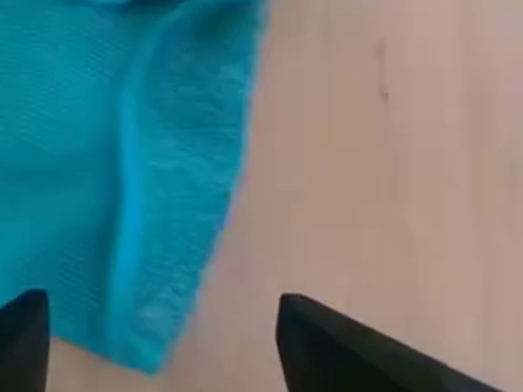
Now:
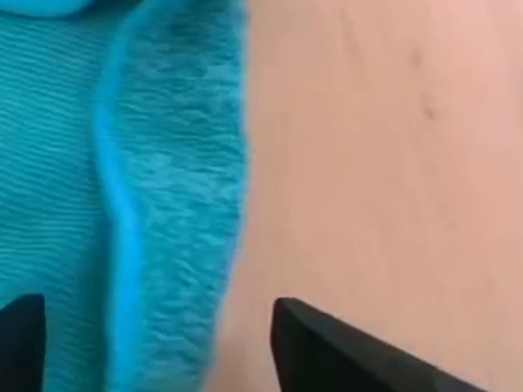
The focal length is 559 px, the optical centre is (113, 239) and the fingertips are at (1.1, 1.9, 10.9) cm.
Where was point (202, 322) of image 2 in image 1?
[186, 279]
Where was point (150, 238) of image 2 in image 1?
[152, 210]
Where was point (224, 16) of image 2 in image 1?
[245, 24]
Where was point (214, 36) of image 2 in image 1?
[233, 40]
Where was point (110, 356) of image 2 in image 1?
[110, 300]
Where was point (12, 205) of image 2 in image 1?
[45, 162]
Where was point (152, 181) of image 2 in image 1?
[161, 162]
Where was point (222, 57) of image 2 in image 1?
[237, 59]
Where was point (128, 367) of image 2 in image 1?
[123, 310]
